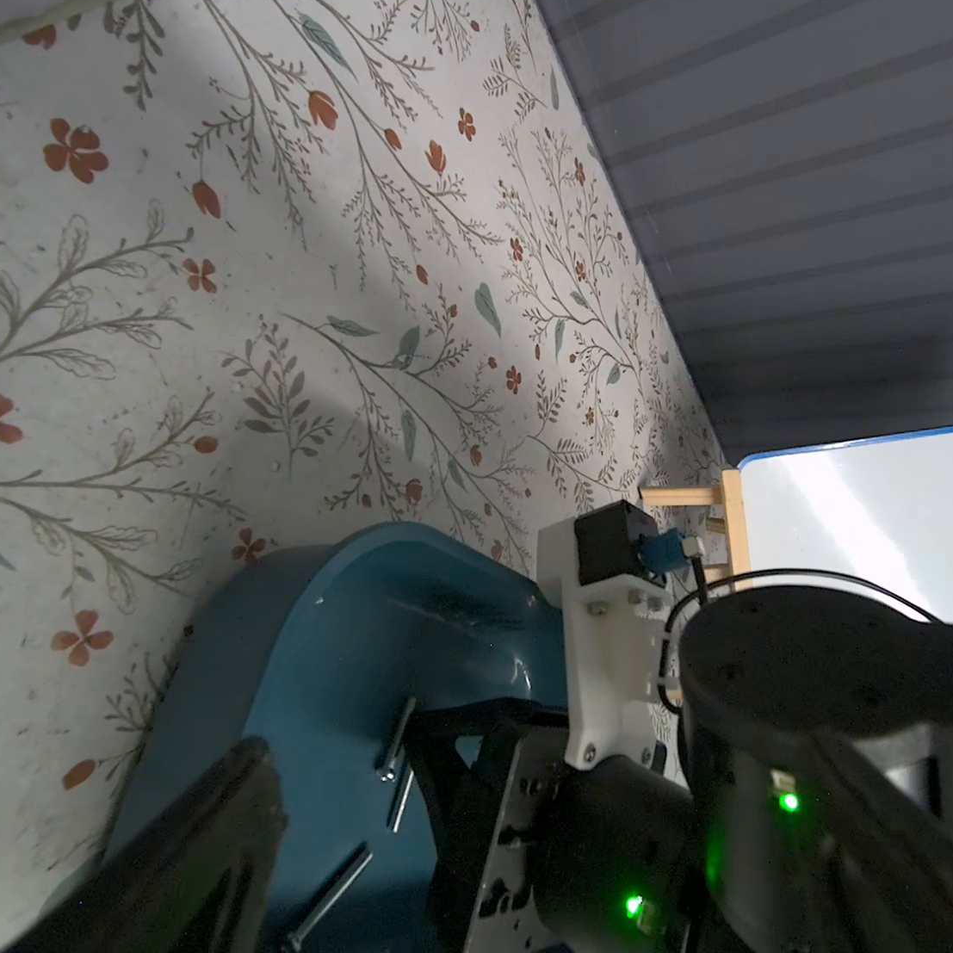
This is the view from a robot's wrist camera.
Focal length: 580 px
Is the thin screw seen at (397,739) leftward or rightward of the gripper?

Left, judging by the image.

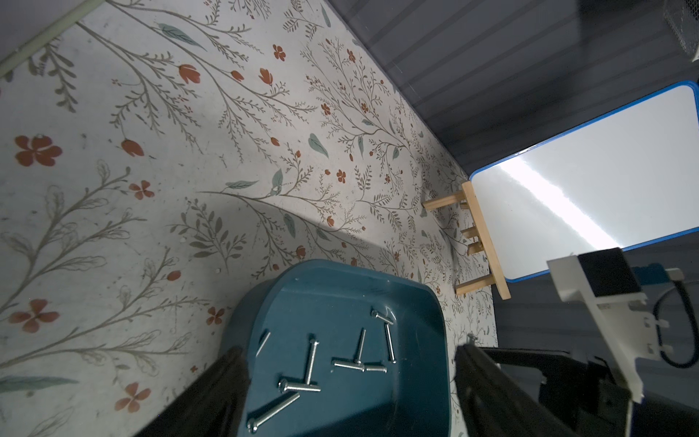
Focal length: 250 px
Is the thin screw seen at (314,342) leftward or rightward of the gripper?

Left, judging by the image.

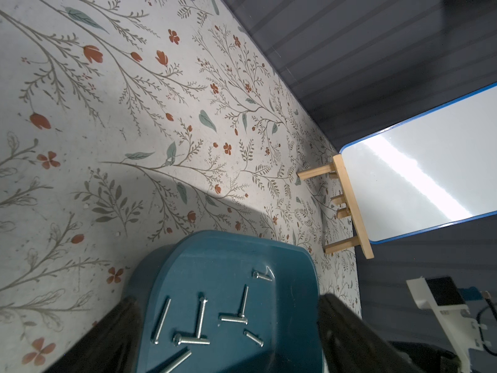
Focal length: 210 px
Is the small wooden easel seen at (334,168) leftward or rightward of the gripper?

Right, judging by the image.

